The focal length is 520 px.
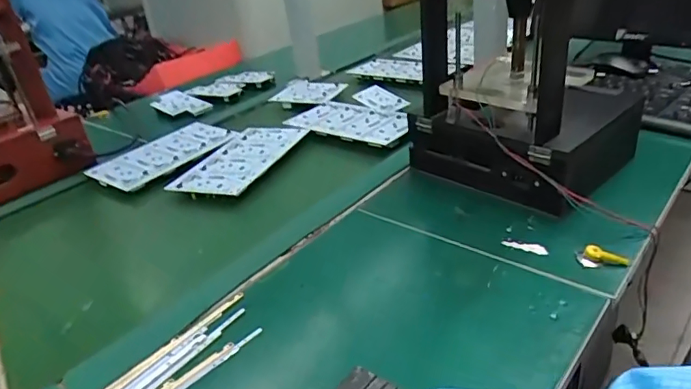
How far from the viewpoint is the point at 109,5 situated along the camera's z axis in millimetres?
1953

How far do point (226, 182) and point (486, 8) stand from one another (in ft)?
1.323

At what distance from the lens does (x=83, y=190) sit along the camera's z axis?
74.8 cm

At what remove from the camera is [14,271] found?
2.281 ft

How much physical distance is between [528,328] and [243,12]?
4.416 feet

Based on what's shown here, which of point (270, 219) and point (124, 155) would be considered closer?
point (270, 219)

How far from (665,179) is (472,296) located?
0.539 m

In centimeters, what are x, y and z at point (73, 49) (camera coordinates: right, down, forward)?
(-93.4, -49.8, 177.9)

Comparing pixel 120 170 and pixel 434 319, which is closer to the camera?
pixel 434 319

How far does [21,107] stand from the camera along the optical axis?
2.649ft

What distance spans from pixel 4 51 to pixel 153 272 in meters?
0.384

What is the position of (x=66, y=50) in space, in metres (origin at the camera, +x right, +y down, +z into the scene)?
(-0.958, -0.495, 1.778)

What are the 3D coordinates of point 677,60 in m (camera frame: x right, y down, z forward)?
(0.543, -0.220, 0.847)

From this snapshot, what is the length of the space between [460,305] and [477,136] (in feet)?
0.722

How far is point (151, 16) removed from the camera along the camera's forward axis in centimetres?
175.3

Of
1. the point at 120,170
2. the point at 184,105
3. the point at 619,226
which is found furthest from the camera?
the point at 184,105

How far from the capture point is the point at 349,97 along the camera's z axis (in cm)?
92.9

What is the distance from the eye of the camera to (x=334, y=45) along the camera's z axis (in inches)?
67.97

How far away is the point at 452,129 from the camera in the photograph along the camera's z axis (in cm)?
64.2

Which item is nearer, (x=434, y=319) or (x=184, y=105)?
(x=434, y=319)

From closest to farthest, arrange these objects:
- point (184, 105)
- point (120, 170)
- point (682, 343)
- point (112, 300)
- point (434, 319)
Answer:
1. point (434, 319)
2. point (112, 300)
3. point (120, 170)
4. point (184, 105)
5. point (682, 343)

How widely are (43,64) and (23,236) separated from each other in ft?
4.833

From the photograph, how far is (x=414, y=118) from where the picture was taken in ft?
2.170
